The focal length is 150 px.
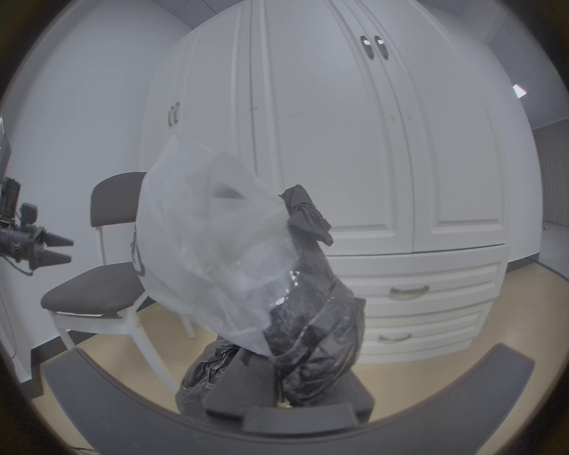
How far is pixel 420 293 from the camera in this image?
0.30 meters

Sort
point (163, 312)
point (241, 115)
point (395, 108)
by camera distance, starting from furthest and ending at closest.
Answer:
point (163, 312)
point (241, 115)
point (395, 108)

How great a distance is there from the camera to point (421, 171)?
27.9 cm

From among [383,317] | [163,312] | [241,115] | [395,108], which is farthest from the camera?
[163,312]

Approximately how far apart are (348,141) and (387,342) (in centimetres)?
59.9

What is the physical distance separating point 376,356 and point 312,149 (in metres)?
0.69

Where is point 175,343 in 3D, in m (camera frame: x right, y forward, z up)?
(-0.532, 0.538, -0.564)

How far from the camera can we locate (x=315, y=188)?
37.1 cm

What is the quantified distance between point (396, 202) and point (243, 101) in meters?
0.52

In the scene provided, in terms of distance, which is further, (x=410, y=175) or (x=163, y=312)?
(x=163, y=312)

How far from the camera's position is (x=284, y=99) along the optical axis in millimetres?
352

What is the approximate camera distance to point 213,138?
44.3 centimetres

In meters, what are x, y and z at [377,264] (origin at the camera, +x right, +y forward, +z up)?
(0.227, 0.337, -0.091)

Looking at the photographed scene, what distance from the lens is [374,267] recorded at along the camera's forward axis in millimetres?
340

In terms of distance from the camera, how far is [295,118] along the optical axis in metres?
0.35

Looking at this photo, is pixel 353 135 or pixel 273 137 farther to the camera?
pixel 273 137

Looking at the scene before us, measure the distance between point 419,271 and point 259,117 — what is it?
595 mm

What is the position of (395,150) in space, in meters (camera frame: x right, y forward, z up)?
(0.263, 0.294, 0.184)

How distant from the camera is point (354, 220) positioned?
1.159 feet

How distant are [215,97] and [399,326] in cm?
96.5

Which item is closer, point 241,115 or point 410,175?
point 410,175

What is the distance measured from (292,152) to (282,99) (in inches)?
6.67

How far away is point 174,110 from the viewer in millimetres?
492
